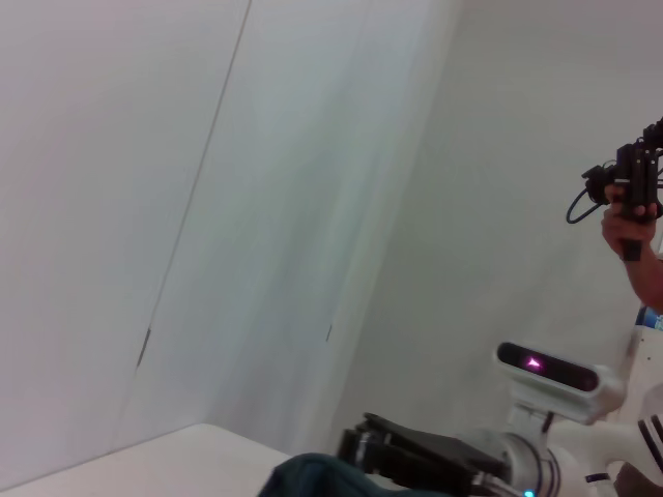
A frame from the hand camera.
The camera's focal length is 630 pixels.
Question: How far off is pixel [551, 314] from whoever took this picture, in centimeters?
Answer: Roughly 172 cm.

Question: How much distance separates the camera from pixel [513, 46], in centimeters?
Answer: The depth is 177 cm.

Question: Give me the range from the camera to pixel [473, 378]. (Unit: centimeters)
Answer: Pixel [473, 378] sits about 174 cm away.

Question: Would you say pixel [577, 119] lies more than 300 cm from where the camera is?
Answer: No.

